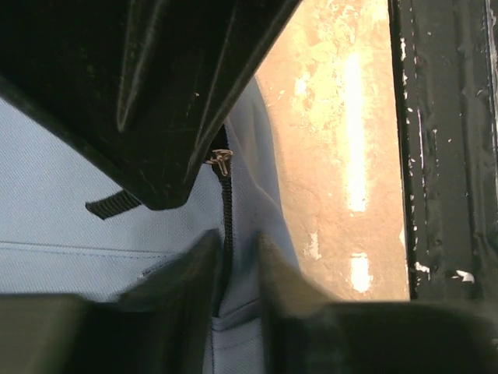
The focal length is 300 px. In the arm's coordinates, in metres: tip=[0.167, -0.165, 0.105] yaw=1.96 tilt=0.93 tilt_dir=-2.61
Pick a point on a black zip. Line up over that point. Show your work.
Black zip: at (226, 204)
Going straight down, the gripper lands at: (237, 239)
Offset right in the image ≈ -0.004 m
Offset up in the image ≈ 0.017 m
Image right, in the arm's axes = (cos(yaw), sin(yaw)) = (cos(1.96), sin(1.96)) = (-0.379, 0.925)
Image up, in the arm's axes = (-sin(yaw), cos(yaw)) = (-0.925, -0.379)
Move = offset right * image right + offset up * image up = -0.004 * (-0.379, 0.925) + 0.017 * (-0.925, -0.379) = (-0.014, -0.010) m
Target = tip + move = (0.167, -0.165) + (-0.014, -0.010) = (0.153, -0.175) m
Distance to move = sqrt((-0.014)^2 + (-0.010)^2) = 0.017 m
Already lined up (within 0.02 m)? 0.017 < 0.02, so yes
